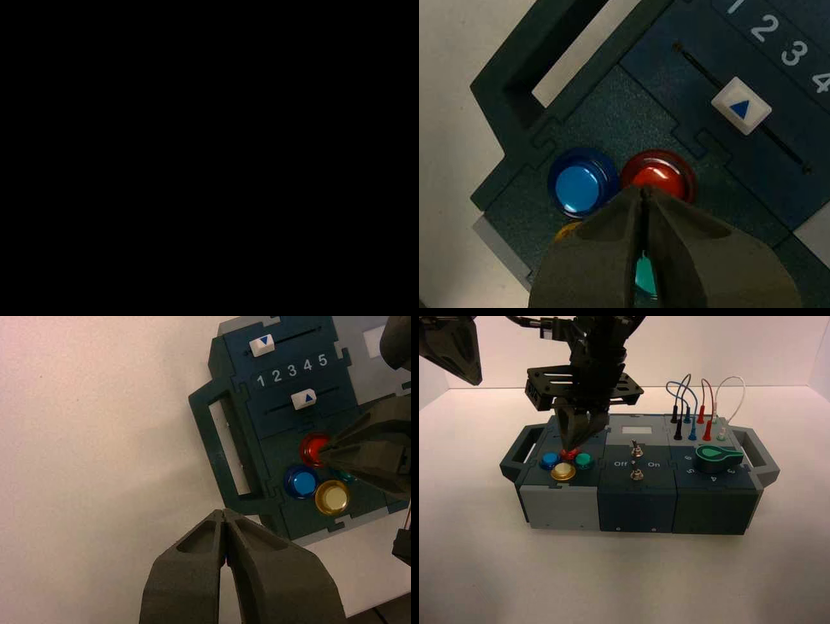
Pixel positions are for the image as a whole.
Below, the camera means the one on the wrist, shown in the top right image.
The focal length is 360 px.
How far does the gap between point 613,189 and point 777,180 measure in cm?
6.7

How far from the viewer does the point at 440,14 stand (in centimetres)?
26.5

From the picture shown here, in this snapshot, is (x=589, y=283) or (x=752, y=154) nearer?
(x=589, y=283)

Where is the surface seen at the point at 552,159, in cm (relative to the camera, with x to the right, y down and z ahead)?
(-3.3, 0.2, 16.5)

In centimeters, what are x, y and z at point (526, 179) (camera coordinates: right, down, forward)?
(-4.5, 1.2, 16.9)

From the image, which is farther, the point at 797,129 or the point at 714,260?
the point at 797,129

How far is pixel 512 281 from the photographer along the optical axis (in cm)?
27.7

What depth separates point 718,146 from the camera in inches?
5.80

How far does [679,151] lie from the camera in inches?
5.97

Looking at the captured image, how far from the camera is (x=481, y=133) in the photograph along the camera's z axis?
0.27m

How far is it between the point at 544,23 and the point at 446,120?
0.16 meters

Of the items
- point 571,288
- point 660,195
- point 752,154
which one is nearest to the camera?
point 571,288

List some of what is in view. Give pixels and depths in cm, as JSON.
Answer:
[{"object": "white cap", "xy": [739, 106], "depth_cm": 13.0}]

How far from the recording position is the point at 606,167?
0.16 m

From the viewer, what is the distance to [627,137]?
0.16m

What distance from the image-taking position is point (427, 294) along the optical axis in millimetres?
299

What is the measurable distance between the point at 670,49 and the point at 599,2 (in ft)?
0.15

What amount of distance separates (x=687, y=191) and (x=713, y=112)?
0.110 feet
